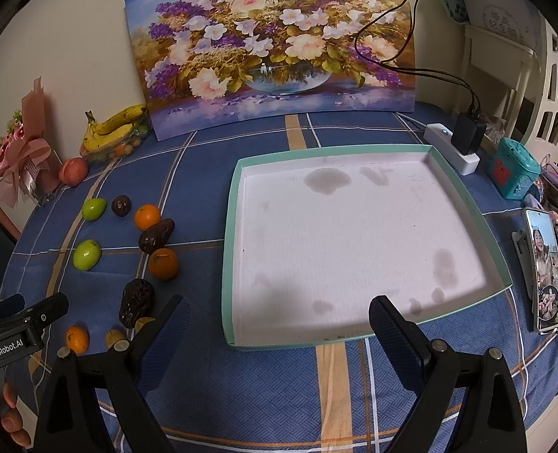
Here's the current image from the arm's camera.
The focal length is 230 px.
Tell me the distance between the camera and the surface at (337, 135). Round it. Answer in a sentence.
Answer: The range from the camera to the surface at (337, 135) is 36 centimeters.
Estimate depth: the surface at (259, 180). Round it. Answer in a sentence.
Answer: The distance from the camera to the surface at (259, 180) is 31 centimeters.
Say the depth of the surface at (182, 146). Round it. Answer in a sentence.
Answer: In this image, the depth of the surface at (182, 146) is roughly 40 centimeters.
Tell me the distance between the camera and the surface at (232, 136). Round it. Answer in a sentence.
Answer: Looking through the camera, the surface at (232, 136) is about 40 centimeters away.
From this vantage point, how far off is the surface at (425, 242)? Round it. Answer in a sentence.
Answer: Relative to the camera, the surface at (425, 242) sits at a depth of 22 centimeters.
